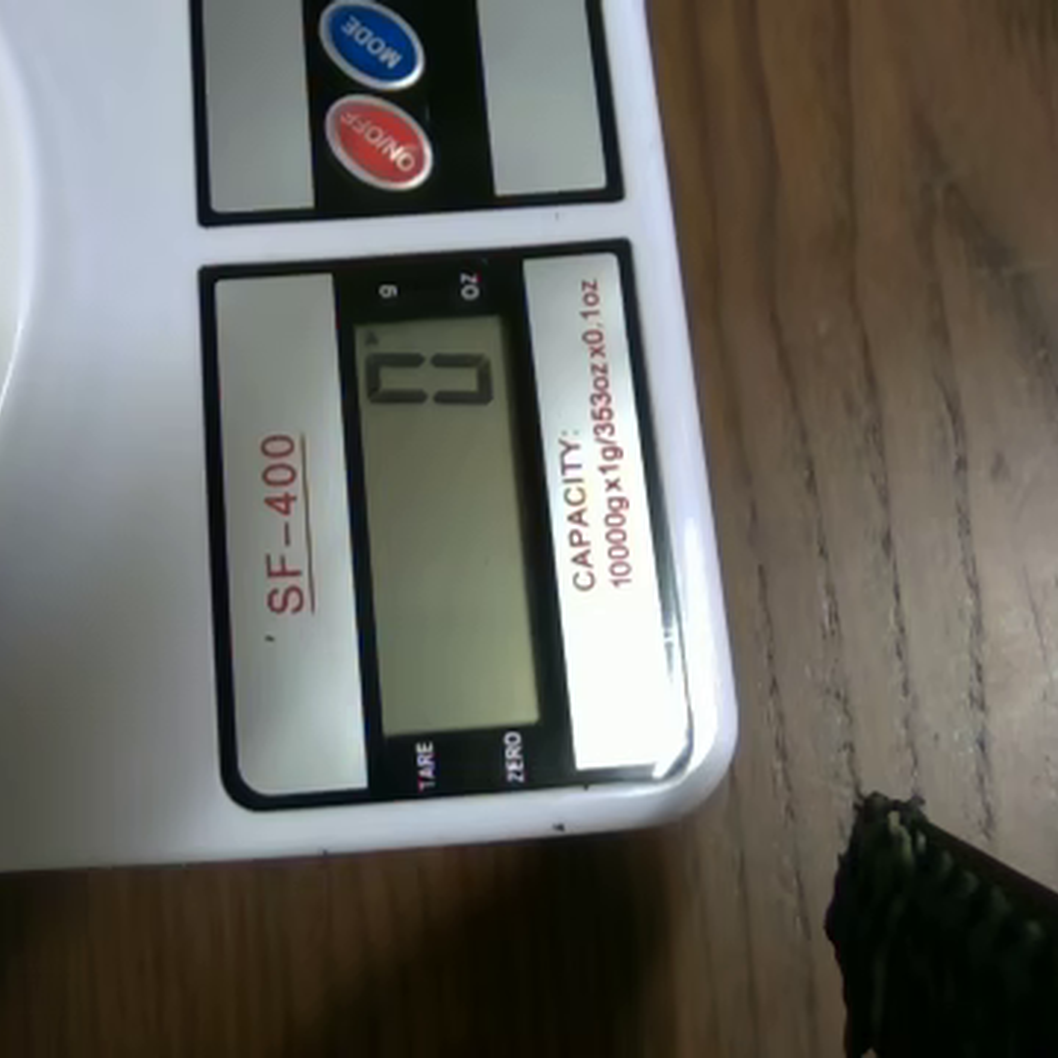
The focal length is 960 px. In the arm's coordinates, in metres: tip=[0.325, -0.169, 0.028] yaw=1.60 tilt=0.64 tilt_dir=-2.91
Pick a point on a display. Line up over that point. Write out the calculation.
Display: at (448, 530)
Where the gripper would land: (412, 841)
Error right in the image ≈ 0.004 m
Error up in the image ≈ 0.038 m
Image right, in the arm's axes = (cos(yaw), sin(yaw)) = (cos(1.60), sin(1.60)) = (-0.029, 1.000)
Image up, in the arm's axes = (-sin(yaw), cos(yaw)) = (-1.000, -0.029)
Move = error right * image right + error up * image up = 0.004 * (-0.029, 1.000) + 0.038 * (-1.000, -0.029) = (-0.038, 0.003) m
New position = tip + move = (0.325, -0.169) + (-0.038, 0.003) = (0.287, -0.166) m
Length of the move = sqrt((-0.038)^2 + 0.003^2) = 0.038 m
Lined up before the move (within 0.02 m)? 0.038 >= 0.02, so no
